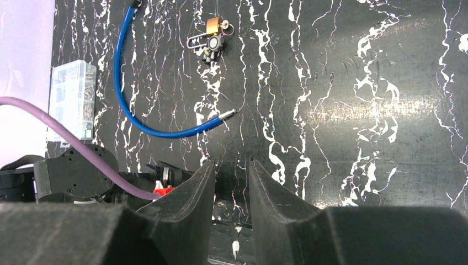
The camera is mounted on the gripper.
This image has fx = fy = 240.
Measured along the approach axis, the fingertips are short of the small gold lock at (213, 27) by 35.3 cm.
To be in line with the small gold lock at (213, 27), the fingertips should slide 3.1 cm to the left.
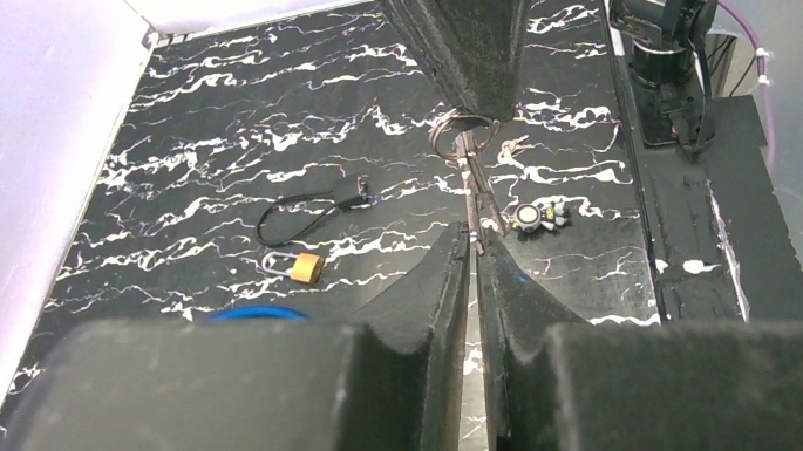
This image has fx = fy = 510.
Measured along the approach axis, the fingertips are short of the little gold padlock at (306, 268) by 18.2 cm.
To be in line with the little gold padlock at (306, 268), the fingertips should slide 17.9 cm to the left.
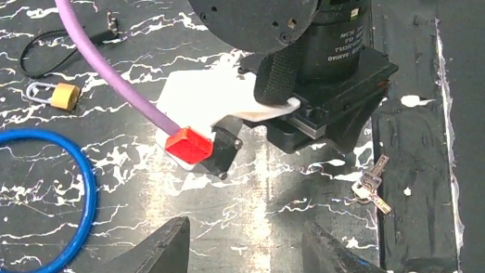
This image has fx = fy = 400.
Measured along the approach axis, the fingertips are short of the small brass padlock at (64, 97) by 29.0 cm.
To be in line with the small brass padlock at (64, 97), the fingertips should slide 21.4 cm to the left.
